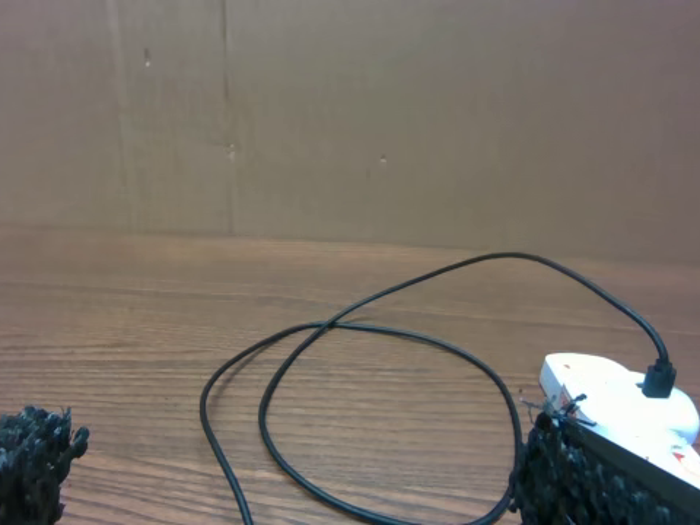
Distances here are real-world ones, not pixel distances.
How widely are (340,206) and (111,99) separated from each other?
0.323 m

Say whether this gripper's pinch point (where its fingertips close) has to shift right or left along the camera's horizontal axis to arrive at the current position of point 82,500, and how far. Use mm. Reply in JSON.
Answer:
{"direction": "left", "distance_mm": 152}

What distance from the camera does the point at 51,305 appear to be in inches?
18.05

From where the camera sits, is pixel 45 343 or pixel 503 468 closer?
pixel 503 468

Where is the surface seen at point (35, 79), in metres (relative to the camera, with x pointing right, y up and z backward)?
(-0.401, 0.234, -0.561)

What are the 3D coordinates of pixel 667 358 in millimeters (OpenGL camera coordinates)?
(187, -57, -300)

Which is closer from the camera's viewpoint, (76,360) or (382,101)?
(76,360)

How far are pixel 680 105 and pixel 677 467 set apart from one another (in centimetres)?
46.2

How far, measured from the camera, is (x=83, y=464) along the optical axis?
293 mm

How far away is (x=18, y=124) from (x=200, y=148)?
0.828ft

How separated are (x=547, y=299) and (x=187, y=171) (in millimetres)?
461

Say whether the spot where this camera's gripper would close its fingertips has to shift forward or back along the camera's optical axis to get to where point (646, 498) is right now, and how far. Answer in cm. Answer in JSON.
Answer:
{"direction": "back", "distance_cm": 2.5}

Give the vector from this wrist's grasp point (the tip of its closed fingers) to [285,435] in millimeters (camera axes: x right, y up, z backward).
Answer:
(-36, -88, -238)

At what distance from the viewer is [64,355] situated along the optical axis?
38.9cm

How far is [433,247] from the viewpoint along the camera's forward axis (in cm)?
64.1

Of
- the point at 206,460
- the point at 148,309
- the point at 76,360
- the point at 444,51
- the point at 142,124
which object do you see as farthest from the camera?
the point at 142,124

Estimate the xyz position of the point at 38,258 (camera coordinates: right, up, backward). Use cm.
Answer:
(-38.5, 0.4, -54.7)

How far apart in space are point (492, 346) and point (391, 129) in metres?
0.284

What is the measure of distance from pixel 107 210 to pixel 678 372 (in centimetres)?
67.1

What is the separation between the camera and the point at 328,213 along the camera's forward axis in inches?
24.66

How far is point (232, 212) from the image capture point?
62.8 cm

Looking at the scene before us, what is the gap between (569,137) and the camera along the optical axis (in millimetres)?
581

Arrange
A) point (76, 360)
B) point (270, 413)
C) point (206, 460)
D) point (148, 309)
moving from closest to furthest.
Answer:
1. point (206, 460)
2. point (270, 413)
3. point (76, 360)
4. point (148, 309)

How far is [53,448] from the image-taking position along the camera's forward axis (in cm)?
8.3

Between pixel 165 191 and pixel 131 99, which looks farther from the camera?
pixel 165 191

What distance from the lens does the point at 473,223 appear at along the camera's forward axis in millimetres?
627

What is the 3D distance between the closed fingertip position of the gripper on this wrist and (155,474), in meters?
0.251
